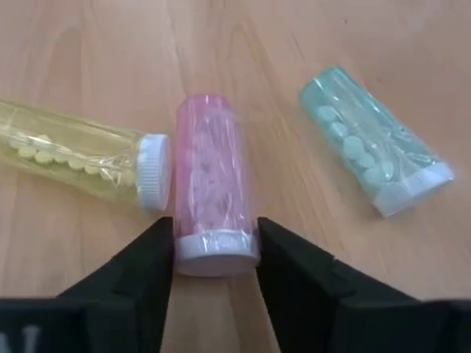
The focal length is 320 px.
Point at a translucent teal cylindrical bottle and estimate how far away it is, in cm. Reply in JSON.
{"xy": [399, 171], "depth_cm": 11.3}
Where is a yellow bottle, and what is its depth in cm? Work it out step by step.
Location: (109, 160)
Opposite edges: (67, 184), (81, 119)
Size in the image = √((81 - 67)² + (184 - 119)²) = 66 px
Real size ≈ 2.4 cm
Distance = focal length · real size / size in the image = 320 · 2.4 / 66 = 11.6 cm
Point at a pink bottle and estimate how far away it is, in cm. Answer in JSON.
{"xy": [214, 222], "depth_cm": 9.3}
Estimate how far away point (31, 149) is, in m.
0.111
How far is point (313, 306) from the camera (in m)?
0.068
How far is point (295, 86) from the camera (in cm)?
15.6
